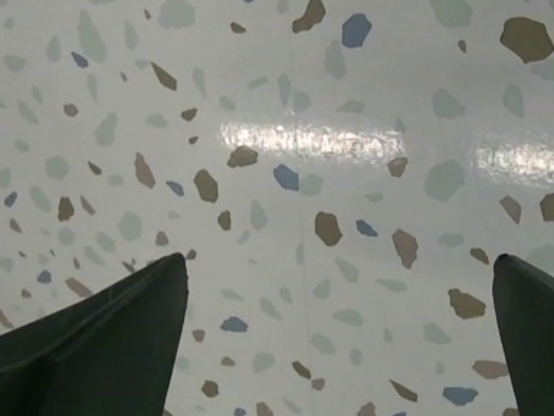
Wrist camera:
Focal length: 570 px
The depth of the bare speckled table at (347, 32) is 242 mm.
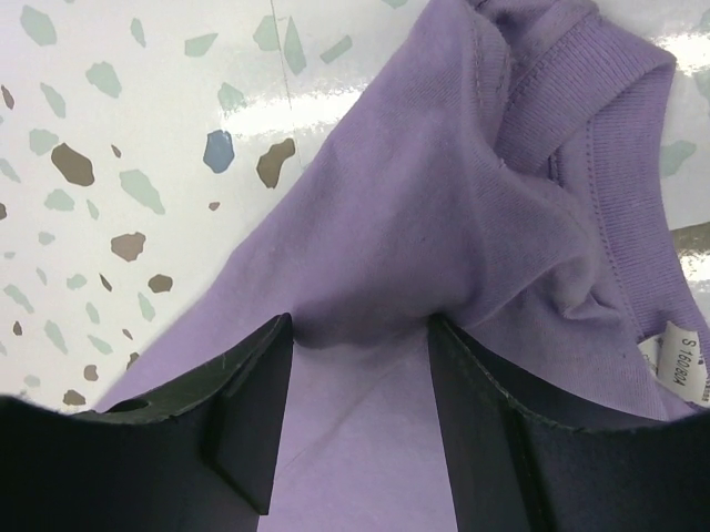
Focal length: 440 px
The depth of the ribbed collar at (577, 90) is 109 mm.
